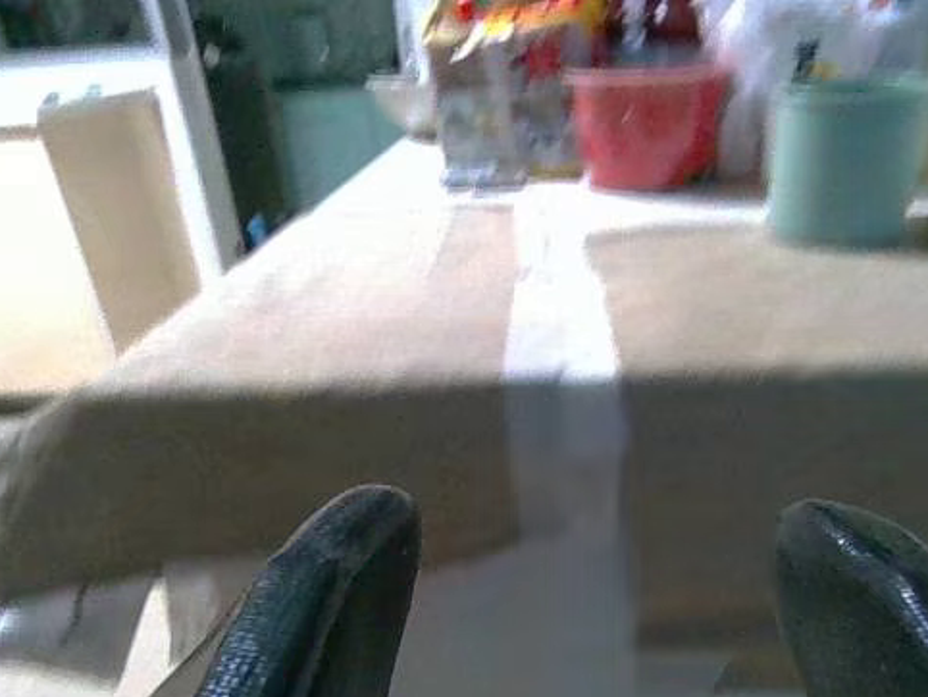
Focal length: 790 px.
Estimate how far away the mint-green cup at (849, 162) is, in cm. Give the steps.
Physical size: about 7.5 cm
Edges: (769, 162), (921, 162)
Size in the image = 921 - 769 = 152 px
Depth = focal length * physical size / size in the image = 790 * 7.5 / 152 = 39.0 cm
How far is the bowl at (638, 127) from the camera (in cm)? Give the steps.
Physical size: about 9.7 cm
Edges: (579, 131), (717, 124)
Size in the image = sqrt((717 - 579)^2 + (131 - 124)^2) = 138 px
Depth = focal length * physical size / size in the image = 790 * 9.7 / 138 = 55.5 cm
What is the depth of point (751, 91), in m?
0.511
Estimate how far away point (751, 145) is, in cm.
53.8
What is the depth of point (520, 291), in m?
0.378
